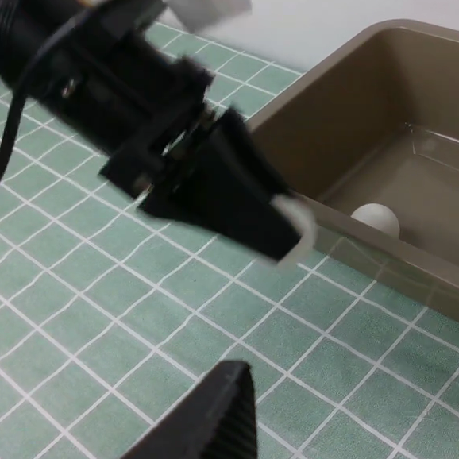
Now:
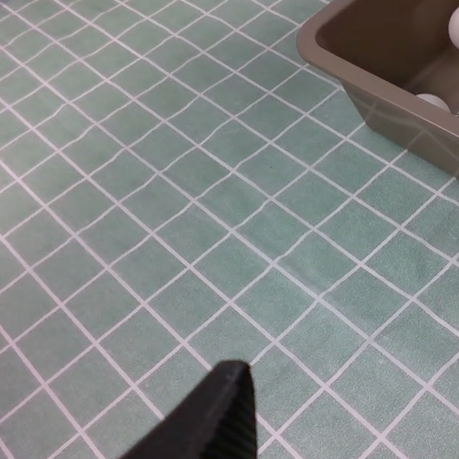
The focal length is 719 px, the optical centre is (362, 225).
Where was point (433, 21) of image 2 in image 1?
[347, 132]
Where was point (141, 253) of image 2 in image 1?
[62, 379]
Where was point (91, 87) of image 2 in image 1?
[11, 210]
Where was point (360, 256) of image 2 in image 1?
[286, 366]
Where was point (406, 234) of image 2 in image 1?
[331, 340]
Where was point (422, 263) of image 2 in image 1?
[348, 368]
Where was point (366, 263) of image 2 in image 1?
[292, 372]
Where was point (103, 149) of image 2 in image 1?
[23, 273]
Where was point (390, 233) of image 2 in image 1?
[315, 340]
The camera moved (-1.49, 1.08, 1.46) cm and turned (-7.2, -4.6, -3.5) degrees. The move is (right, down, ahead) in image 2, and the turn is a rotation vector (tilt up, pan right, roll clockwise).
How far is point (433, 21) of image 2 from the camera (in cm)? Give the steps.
Same point in image 1: (347, 132)
Lens distortion: small
Without the rotation = (347, 132) rotated by (7.2, 4.6, 3.5) degrees = (414, 39)
Shift in x = 414 - 433 = -19 px
Pixels from centre = 414 - 362 = 52 px
Depth = (focal length · move right - pixels from centre · move ahead) / shift = (719 · (-1.49) - 52 · 1.46) / (-19) = (-1071.31 - 75.92) / (-19) = -1147.23 / (-19) = 60.4 cm
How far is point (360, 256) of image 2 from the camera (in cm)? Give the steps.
Same point in image 1: (286, 366)
Lens distortion: small
Without the rotation = (286, 366) rotated by (7.2, 4.6, 3.5) degrees = (339, 270)
Shift in x = 339 - 360 = -21 px
Pixels from centre = 339 - 362 = -23 px
Depth = (focal length · move right - pixels from centre · move ahead) / shift = (719 · (-1.49) - (-23) · 1.46) / (-21) = (-1071.31 - (-33.58)) / (-21) = -1037.73 / (-21) = 49.4 cm
